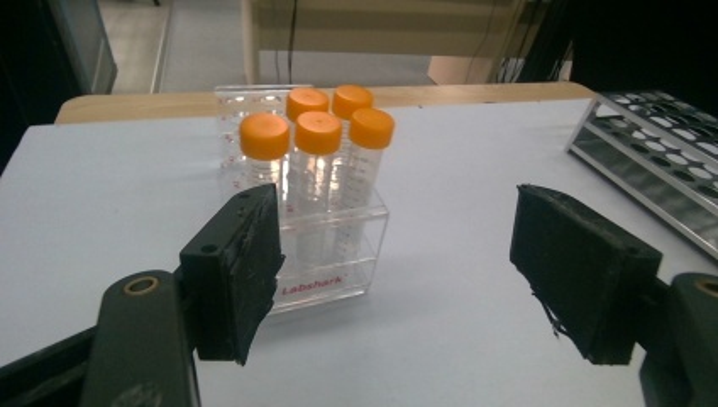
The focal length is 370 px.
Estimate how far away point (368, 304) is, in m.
0.235
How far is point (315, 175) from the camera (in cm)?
17.5
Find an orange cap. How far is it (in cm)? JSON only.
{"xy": [263, 126], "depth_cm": 15.2}
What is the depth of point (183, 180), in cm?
30.0
